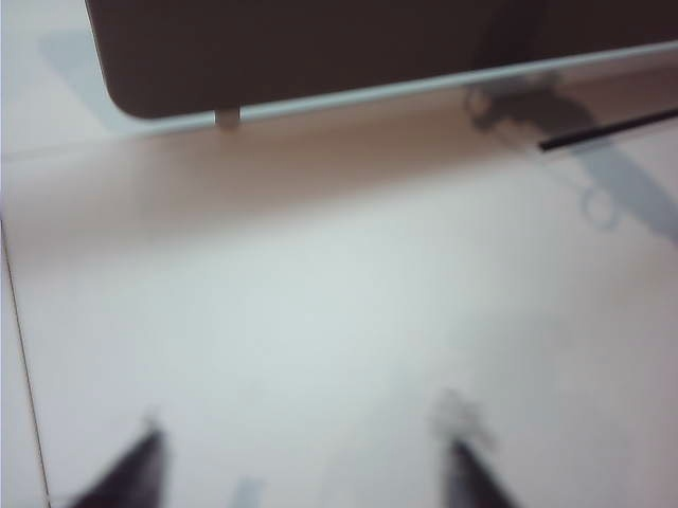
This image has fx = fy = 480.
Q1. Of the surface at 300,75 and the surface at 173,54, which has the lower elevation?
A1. The surface at 300,75 is lower.

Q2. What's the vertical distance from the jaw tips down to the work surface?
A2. The tips are 214 mm up.

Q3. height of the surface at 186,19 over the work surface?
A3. Its height is 115 mm.

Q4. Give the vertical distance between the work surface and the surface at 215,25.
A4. Its height is 110 mm.

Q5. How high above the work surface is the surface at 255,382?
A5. It's 0 mm up.

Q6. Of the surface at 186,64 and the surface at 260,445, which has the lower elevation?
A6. The surface at 260,445 is lower.

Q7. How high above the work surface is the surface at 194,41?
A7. It's 98 mm up.

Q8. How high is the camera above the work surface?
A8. The camera is at 312 mm.

